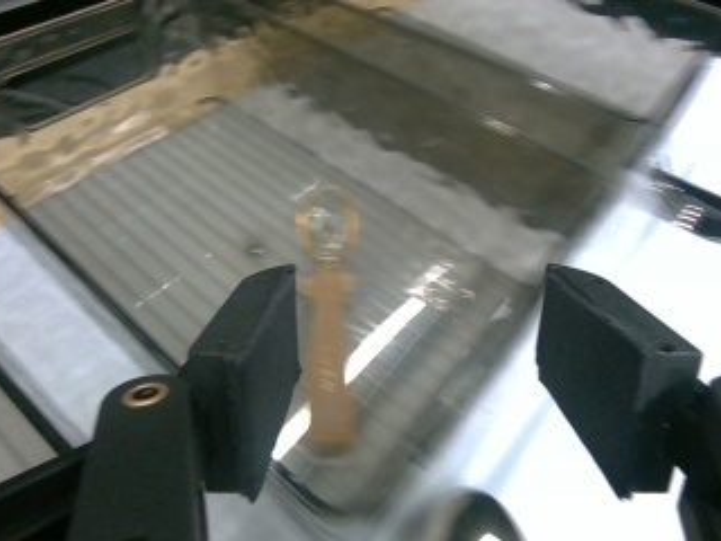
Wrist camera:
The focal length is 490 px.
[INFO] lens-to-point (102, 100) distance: 27 centimeters
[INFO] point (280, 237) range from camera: 26 centimeters
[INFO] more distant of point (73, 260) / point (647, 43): Point (647, 43)
